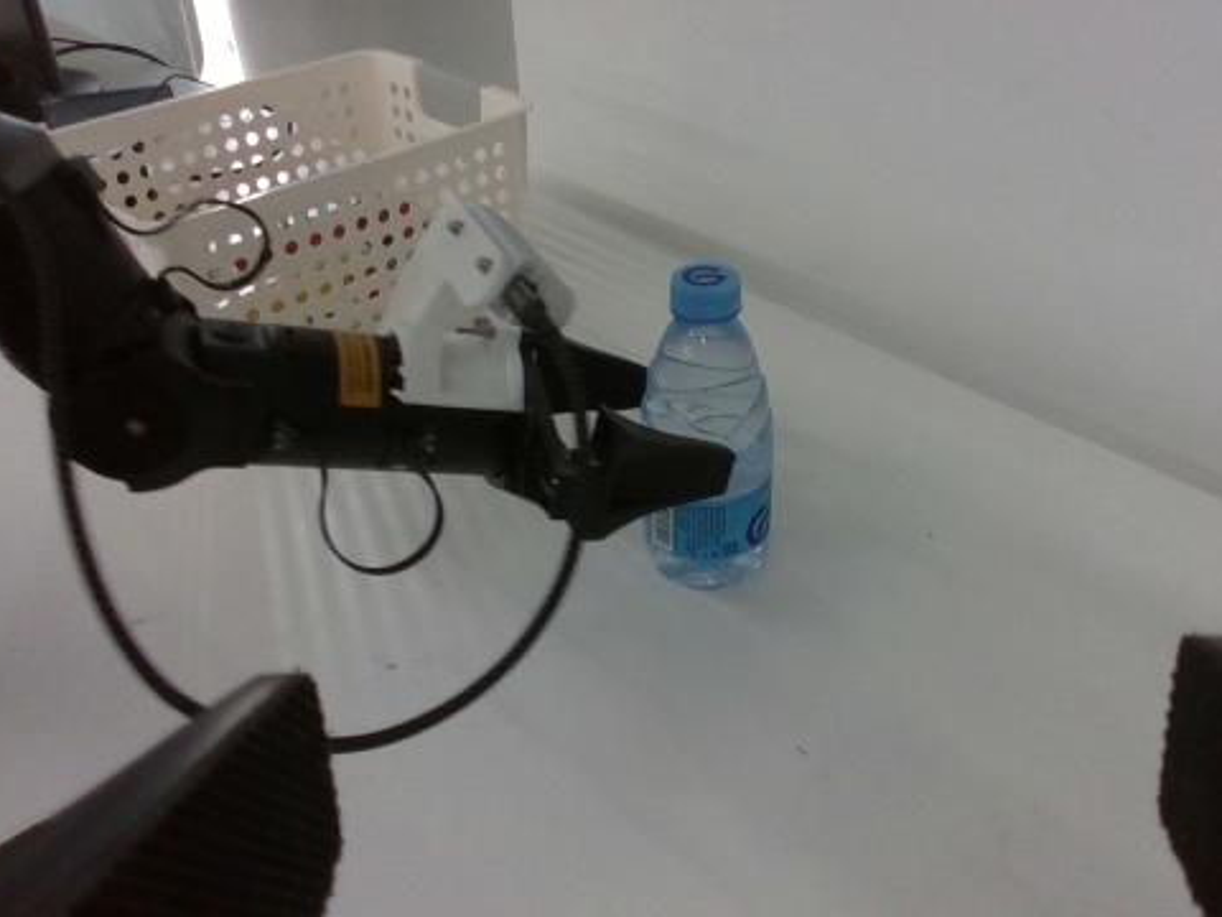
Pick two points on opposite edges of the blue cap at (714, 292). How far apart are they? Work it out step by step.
Physical span ≈ 3.0 cm
Endpoints: (670, 292), (739, 292)
Span in pixels = 739 − 670 = 69 px
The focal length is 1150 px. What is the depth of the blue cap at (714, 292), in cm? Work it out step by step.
Depth = focal length × physical span ÷ span in pixels = 1150 × 3.0 ÷ 69 = 50.0 cm
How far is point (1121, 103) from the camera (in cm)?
64.5
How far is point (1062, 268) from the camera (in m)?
0.72
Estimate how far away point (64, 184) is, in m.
0.36
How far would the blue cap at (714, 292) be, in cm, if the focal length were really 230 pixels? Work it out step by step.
Depth = focal length × physical span ÷ span in pixels = 230 × 3.0 ÷ 69 = 10.0 cm
